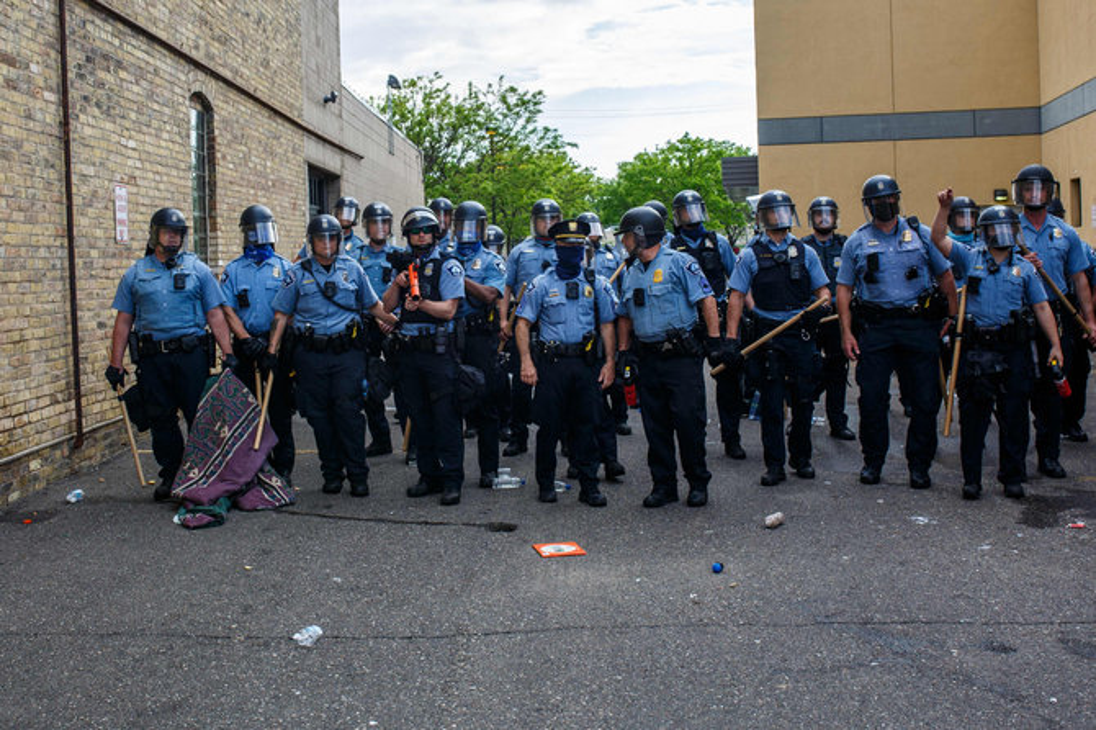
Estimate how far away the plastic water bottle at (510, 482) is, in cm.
785.9
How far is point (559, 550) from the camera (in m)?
5.949
